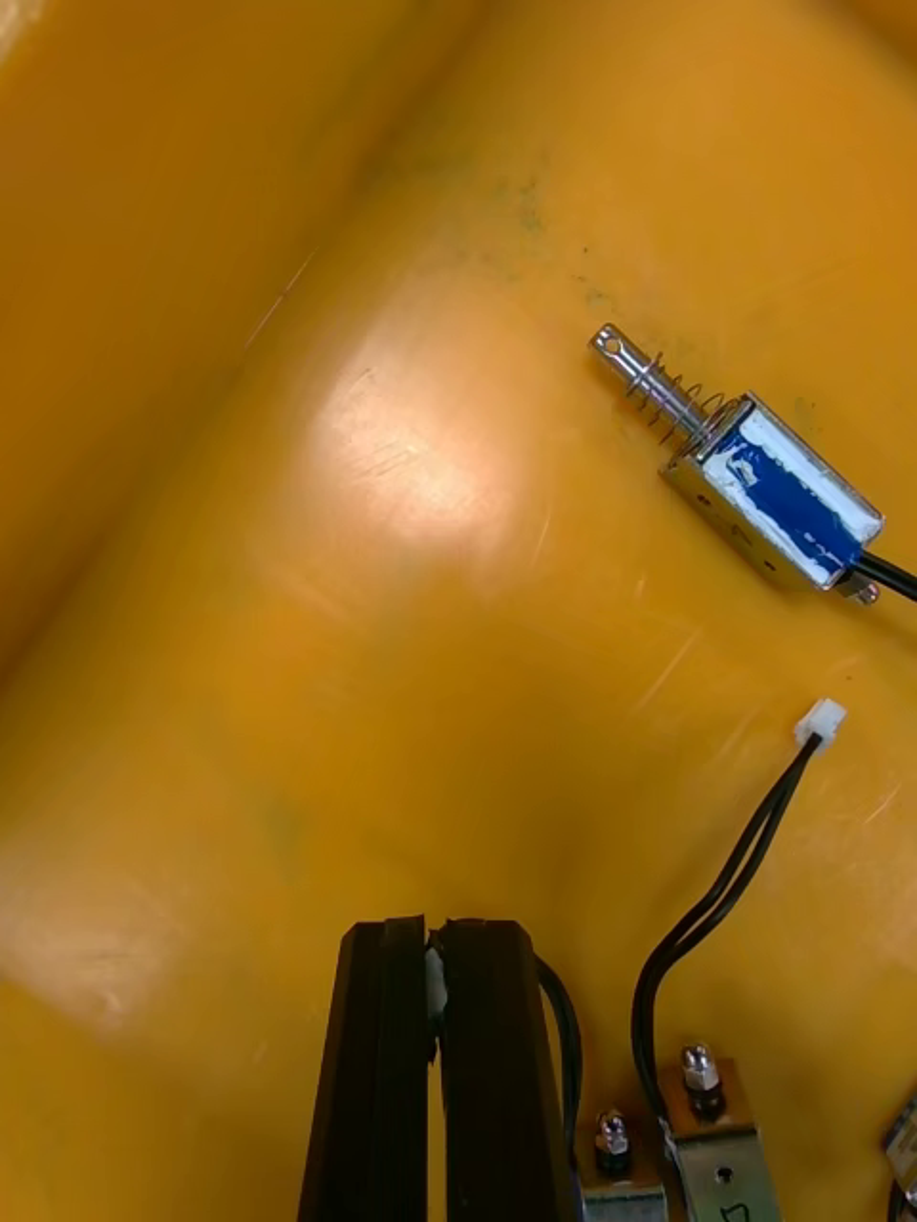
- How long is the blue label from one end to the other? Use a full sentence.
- At full length, the blue label measures close to 27 mm.
